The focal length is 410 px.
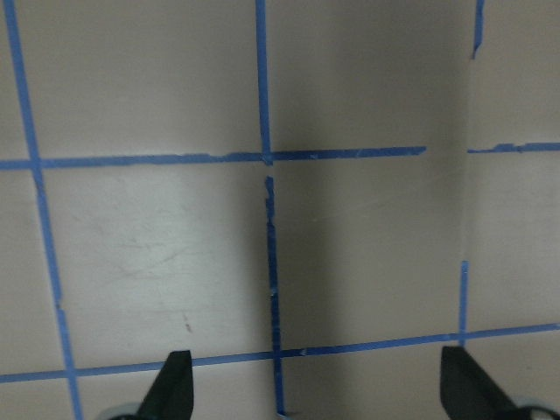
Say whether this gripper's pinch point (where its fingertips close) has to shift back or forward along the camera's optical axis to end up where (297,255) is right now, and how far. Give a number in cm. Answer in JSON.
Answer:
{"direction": "forward", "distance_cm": 31.7}

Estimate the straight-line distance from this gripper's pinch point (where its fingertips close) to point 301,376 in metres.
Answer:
0.381

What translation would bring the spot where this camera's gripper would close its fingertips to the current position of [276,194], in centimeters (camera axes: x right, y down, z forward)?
(-1.9, -7.7, 30.0)

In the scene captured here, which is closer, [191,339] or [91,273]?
[91,273]

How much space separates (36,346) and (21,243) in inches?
4.81

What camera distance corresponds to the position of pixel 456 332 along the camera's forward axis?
526mm

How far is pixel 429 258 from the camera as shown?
50.0cm

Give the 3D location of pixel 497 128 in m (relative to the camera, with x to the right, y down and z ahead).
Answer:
(0.254, -0.099, 0.478)

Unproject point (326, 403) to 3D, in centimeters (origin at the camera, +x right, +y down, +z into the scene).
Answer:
(5.7, 24.8, 52.3)

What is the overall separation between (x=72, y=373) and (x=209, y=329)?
16.6 cm

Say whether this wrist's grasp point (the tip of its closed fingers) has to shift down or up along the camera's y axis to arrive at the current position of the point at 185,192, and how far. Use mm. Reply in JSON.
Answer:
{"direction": "up", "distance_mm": 78}

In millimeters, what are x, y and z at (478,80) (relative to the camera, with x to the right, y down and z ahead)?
(224, -150, 464)

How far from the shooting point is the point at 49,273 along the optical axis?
44.5 cm

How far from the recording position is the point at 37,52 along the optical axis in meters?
0.399

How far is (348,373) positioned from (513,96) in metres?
0.390

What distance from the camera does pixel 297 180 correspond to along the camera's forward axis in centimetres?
46.0

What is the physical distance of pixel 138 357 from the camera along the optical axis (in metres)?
0.478

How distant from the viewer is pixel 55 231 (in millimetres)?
437

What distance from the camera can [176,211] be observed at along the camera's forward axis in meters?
0.449

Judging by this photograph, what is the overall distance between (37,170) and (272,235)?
10.17 inches

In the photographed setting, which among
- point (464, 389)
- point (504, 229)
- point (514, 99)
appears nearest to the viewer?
point (464, 389)

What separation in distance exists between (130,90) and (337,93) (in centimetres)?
21.8

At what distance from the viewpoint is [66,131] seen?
418mm

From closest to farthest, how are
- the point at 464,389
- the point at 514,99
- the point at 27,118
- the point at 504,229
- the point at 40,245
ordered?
1. the point at 464,389
2. the point at 27,118
3. the point at 40,245
4. the point at 514,99
5. the point at 504,229

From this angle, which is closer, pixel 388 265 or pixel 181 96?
pixel 181 96

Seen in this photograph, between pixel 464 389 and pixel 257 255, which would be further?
pixel 257 255

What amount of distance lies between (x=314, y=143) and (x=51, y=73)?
279 mm
